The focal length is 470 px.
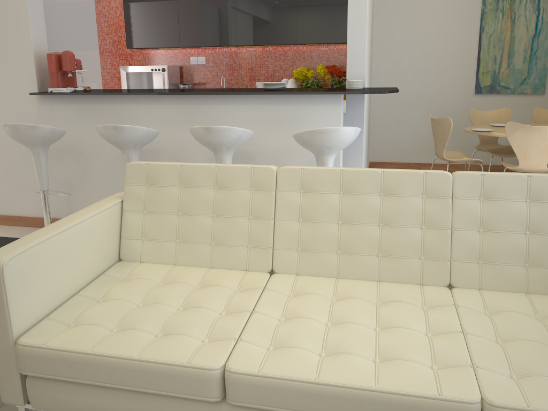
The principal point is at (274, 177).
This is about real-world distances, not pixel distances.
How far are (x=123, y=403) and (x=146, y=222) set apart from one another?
2.99ft

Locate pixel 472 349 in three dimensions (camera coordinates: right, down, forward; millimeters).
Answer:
(668, 579, 1597)

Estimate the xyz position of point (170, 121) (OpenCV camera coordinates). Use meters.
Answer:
(-0.83, -0.45, 3.80)

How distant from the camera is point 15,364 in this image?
5.66 feet

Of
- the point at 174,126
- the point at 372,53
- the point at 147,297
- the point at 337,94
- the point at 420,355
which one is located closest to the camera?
the point at 420,355

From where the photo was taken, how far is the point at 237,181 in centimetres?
226

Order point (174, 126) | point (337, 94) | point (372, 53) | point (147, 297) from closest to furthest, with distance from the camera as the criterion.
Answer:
1. point (147, 297)
2. point (337, 94)
3. point (174, 126)
4. point (372, 53)

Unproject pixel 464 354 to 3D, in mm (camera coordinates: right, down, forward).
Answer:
(632, 586, 1569)

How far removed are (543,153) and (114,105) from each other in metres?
3.70

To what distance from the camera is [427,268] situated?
6.75 ft

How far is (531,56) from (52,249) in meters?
5.99

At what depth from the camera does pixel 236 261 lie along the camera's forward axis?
88.1 inches

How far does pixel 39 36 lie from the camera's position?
400cm

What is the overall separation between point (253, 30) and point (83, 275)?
4.81 meters

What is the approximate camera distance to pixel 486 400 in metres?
1.36

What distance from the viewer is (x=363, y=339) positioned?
1.67m

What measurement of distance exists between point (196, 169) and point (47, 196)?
2083mm

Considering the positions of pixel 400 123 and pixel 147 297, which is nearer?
pixel 147 297

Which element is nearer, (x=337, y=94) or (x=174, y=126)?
(x=337, y=94)

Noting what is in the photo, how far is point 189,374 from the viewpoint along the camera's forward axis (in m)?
1.53

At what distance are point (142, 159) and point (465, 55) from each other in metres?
4.37

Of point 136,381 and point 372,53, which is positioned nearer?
point 136,381

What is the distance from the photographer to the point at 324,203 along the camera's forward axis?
2167 mm
